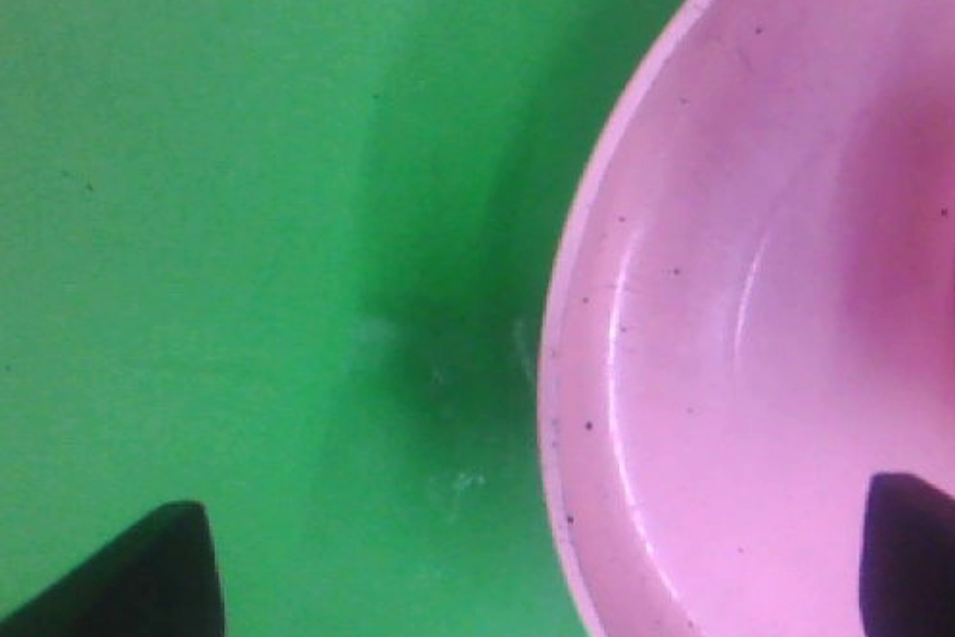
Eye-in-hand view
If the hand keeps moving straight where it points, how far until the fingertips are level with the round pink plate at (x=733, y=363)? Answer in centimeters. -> 6.8cm more.
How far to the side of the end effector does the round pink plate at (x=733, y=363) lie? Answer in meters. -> Something like 0.042m right.
